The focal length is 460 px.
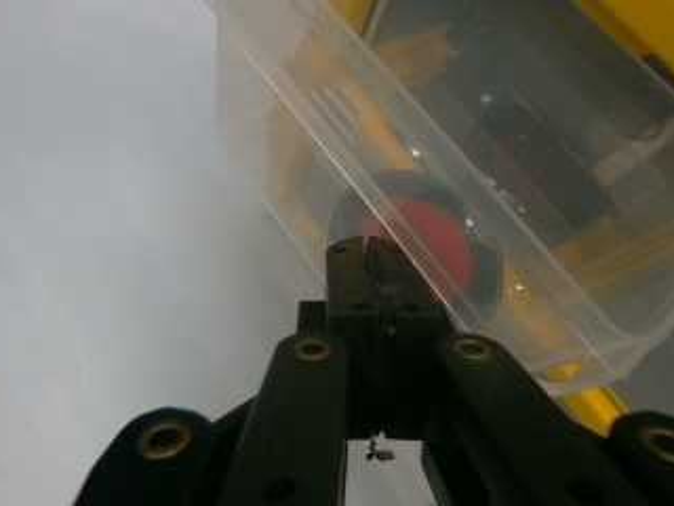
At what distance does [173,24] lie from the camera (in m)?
0.335

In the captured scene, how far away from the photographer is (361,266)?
0.344 ft

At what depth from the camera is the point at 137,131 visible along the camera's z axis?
0.289 meters

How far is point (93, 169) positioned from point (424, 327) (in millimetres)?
258

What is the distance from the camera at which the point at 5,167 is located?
0.258m

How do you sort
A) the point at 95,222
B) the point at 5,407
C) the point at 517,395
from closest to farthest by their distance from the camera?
the point at 517,395 < the point at 5,407 < the point at 95,222

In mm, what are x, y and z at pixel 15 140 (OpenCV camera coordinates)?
(-193, -68, 266)

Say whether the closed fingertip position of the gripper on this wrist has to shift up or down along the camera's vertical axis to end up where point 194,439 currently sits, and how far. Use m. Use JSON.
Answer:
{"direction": "down", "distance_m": 0.017}

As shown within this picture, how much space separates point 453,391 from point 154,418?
0.137 feet

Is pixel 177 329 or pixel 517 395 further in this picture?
pixel 177 329

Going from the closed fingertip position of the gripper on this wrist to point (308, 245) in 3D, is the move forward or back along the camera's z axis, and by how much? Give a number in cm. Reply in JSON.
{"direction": "forward", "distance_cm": 15.2}

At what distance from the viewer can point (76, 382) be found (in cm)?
22.2

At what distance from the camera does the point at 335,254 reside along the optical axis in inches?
4.51

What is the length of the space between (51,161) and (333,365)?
27.1 centimetres

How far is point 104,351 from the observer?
23.1 cm

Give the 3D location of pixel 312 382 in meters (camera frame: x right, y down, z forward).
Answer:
(-0.003, 0.018, 0.065)

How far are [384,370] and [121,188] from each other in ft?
0.792

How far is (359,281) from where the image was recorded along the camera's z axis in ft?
0.305

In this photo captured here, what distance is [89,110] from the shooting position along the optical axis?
0.287 meters

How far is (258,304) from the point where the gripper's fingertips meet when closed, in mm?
159

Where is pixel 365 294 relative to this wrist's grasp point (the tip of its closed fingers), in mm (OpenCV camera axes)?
(1, 1, -25)

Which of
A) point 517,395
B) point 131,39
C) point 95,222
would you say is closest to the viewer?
point 517,395

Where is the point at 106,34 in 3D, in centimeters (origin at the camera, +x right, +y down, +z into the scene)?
(-16.3, -15.4, 31.5)

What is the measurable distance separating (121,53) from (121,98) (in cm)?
4.0

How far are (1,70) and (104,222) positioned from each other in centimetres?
13.0

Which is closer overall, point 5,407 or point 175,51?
point 5,407
